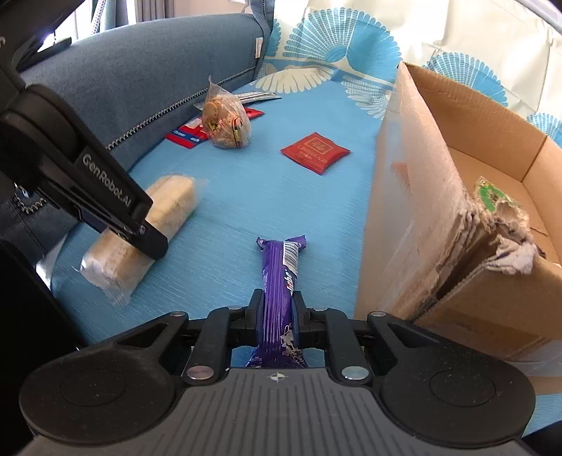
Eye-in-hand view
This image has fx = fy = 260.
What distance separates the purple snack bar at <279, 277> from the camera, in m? 0.14 m.
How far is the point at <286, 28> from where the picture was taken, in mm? 456 mm.
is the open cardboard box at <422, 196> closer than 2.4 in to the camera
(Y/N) N.
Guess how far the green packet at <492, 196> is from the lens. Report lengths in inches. 8 in.
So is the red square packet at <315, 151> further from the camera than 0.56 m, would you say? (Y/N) N.
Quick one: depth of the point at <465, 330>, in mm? 76 mm.
